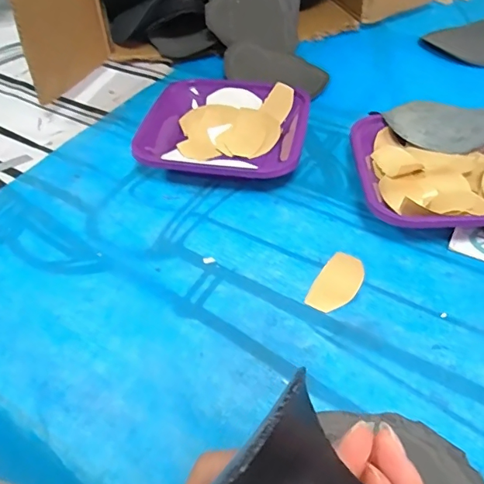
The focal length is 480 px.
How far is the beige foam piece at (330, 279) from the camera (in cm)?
42.3
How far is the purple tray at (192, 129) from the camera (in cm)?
56.9
